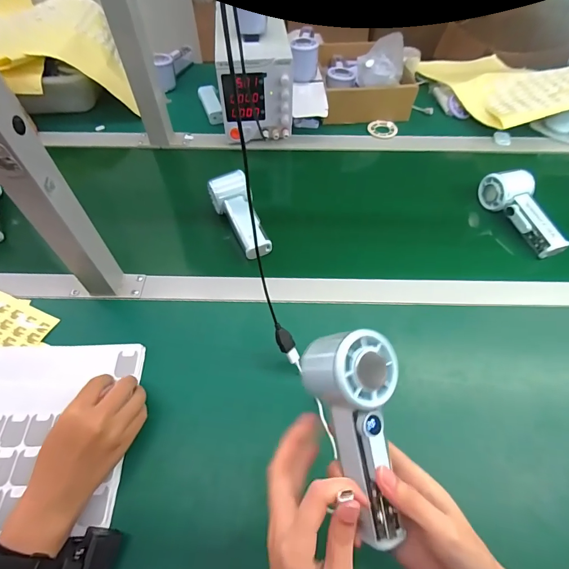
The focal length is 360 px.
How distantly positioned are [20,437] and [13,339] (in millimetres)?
133

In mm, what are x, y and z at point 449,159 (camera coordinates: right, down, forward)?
(357, -270, 780)

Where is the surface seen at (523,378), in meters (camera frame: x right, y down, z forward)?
(0.281, 0.111, 0.424)

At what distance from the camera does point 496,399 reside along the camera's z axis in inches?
16.41

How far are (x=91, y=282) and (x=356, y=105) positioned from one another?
579mm

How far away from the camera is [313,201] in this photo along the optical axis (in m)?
0.938

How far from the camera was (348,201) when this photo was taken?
0.919m

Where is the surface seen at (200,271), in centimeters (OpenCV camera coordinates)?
(-21.9, -3.4, 93.5)

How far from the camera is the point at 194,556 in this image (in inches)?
13.78

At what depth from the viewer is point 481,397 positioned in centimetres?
42.0

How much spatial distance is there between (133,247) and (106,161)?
34.9cm

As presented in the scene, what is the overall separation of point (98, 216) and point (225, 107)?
0.776 m

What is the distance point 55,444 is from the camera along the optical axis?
33.4 centimetres

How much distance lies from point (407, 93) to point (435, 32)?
1.872 metres

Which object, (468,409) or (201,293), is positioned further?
(201,293)

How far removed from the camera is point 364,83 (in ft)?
2.263

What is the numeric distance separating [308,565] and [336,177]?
813 millimetres

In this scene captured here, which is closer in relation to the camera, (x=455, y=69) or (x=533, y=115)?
(x=533, y=115)

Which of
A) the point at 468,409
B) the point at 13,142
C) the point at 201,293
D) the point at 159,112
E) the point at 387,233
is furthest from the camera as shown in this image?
the point at 387,233

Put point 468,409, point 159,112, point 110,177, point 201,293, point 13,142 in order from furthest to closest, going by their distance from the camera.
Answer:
point 110,177
point 159,112
point 201,293
point 468,409
point 13,142

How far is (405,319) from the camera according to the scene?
1.555ft

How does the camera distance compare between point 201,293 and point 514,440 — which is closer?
point 514,440

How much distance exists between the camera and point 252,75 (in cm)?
60.3
